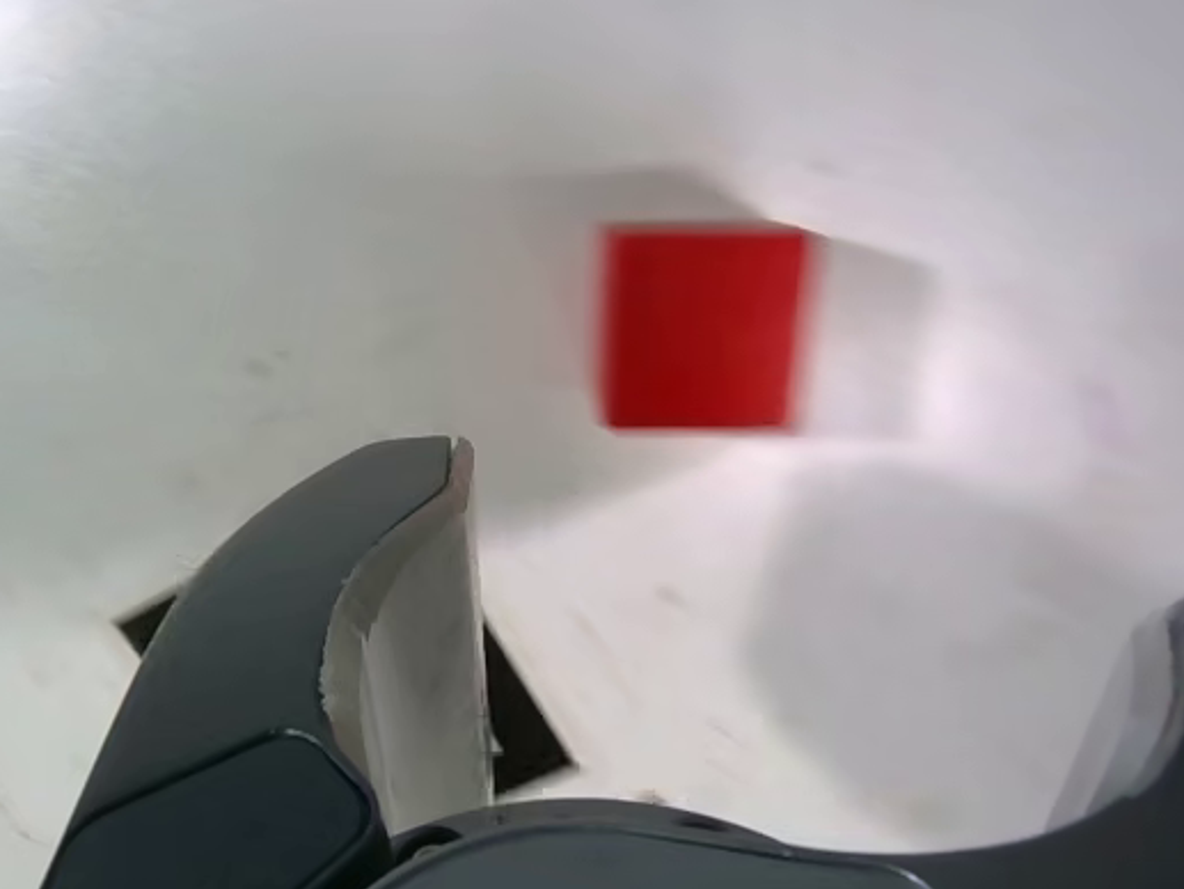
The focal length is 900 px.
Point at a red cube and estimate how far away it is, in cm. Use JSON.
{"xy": [701, 303], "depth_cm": 17.7}
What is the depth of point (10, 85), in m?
0.208
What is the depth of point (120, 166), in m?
0.213
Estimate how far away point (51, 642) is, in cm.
26.5
